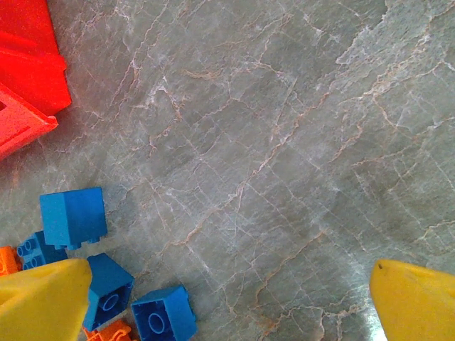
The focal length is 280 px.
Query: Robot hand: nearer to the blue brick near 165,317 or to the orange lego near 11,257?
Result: the blue brick
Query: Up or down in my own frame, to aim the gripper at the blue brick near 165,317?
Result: down
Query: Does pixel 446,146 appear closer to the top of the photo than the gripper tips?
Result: yes
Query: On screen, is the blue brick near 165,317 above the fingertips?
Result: no
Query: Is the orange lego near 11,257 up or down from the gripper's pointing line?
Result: down
